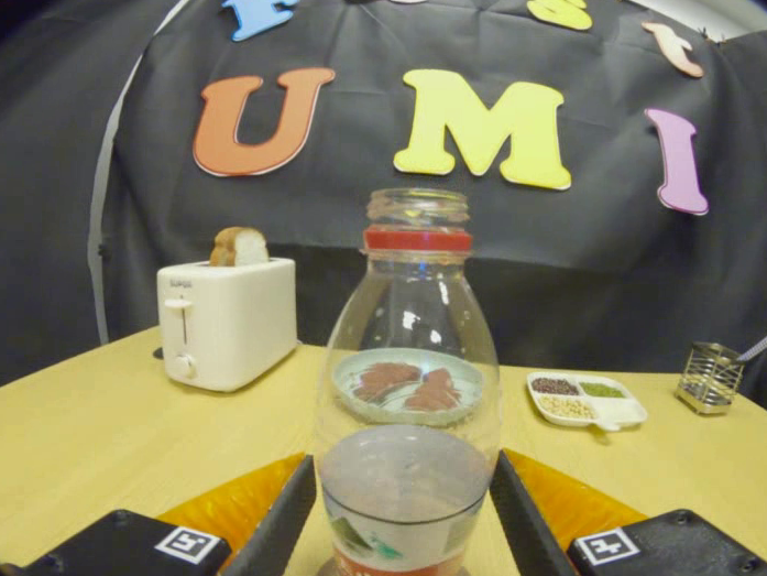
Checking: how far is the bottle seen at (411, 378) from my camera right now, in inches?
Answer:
3.8 in
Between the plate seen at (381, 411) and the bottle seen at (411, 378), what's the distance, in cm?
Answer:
1.4 cm
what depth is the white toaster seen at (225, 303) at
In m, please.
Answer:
0.356 m
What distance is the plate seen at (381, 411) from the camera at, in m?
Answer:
0.098 m
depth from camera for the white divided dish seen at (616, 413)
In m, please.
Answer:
0.379 m
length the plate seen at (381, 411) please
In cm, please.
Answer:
4.3 cm
